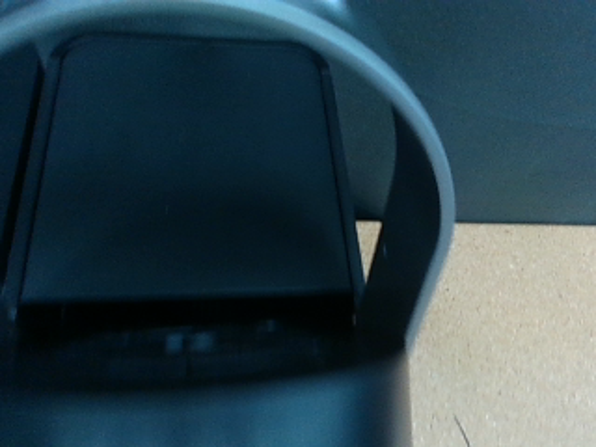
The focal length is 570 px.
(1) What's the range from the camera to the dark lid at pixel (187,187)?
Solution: Approx. 21.3 cm.
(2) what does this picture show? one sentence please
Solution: a close-up of a dark object with a flat panel and a curved grey band arching over it, on a speckled tan surface.
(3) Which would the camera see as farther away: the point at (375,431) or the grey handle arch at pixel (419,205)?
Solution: The grey handle arch at pixel (419,205).
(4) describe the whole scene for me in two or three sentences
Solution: a dark object with a smooth, flat panel fills most of the left side, with a curved grey band looping over it. behind it is a plain dark backdrop, and a speckled tan surface shows at the lower right. the image is dim and a bit blurry.
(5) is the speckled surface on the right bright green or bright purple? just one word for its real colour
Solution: tan
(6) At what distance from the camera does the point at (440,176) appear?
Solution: Approx. 12.0 cm.
